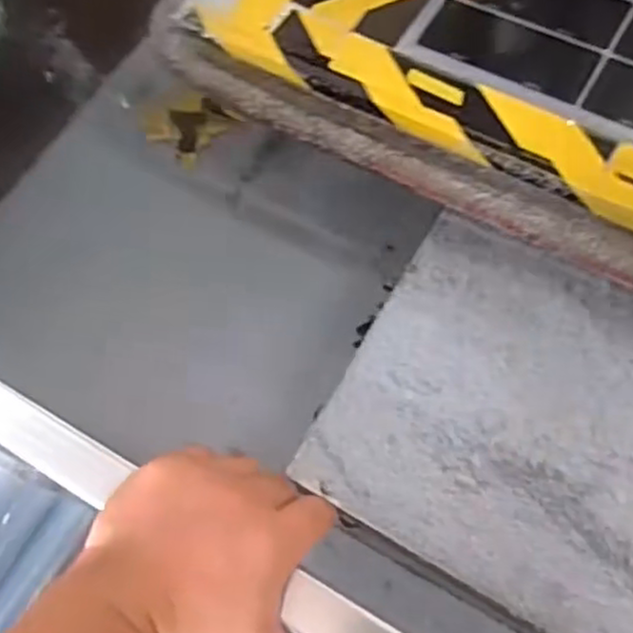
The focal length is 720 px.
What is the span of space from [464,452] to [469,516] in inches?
1.85

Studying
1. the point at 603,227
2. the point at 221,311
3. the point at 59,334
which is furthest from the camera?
the point at 221,311

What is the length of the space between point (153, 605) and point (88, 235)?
1.822ft

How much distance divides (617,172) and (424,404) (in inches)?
8.53

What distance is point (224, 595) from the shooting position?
324mm

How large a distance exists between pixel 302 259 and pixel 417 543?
386mm

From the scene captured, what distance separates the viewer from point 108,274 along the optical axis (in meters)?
0.78

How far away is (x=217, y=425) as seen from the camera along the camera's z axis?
0.73m

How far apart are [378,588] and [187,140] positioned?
1.836ft

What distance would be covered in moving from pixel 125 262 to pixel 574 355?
477 millimetres

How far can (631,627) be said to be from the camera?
1.571ft

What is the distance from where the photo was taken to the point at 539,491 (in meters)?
0.52

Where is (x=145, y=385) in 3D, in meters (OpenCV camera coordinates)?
(-0.176, 0.072, 0.735)

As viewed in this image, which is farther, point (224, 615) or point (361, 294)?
point (361, 294)

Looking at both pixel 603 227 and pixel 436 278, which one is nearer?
pixel 603 227

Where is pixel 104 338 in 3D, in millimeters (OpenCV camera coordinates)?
(-219, 24, 738)

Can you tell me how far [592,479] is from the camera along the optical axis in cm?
50.1

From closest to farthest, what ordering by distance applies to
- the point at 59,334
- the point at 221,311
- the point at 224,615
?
the point at 224,615 < the point at 59,334 < the point at 221,311

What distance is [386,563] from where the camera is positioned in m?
0.62

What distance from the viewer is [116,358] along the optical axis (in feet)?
2.41

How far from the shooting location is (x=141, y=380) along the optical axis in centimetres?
73.6

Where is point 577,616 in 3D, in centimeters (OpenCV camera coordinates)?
(17.9, 20.6, 48.8)

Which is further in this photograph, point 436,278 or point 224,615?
point 436,278
